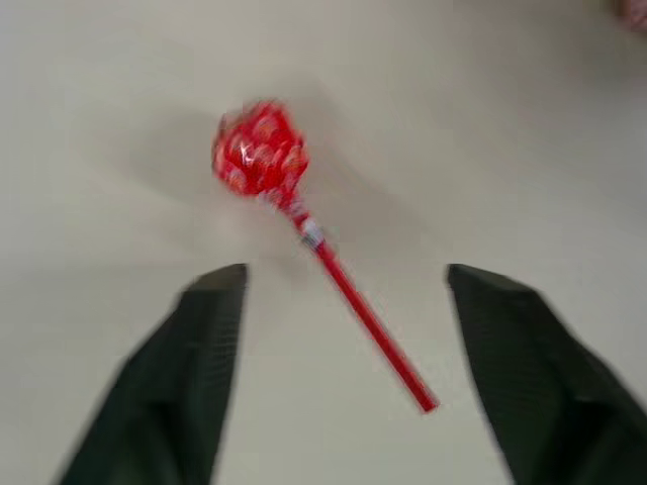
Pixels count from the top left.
From the viewpoint of this photo, the red lollipop seen at <261, 162> is 136mm away.
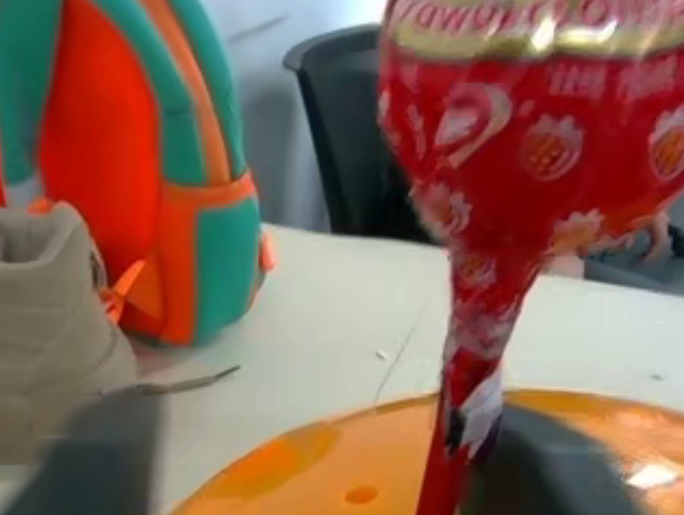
From the viewpoint of this photo, point <44, 20> is 538mm away.
